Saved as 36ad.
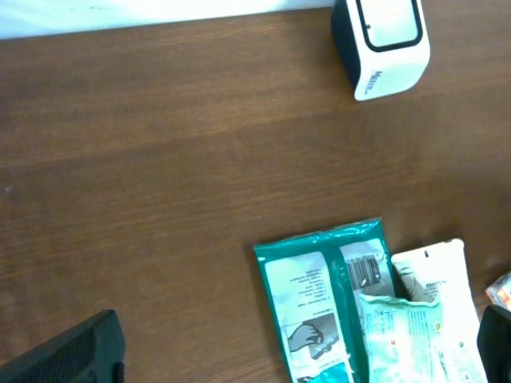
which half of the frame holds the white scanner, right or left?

right

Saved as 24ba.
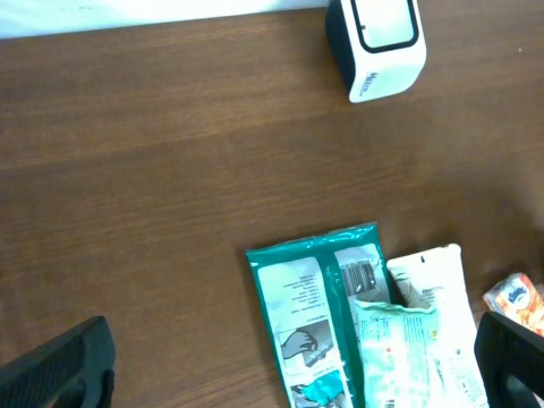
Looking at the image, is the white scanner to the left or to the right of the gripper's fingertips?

right

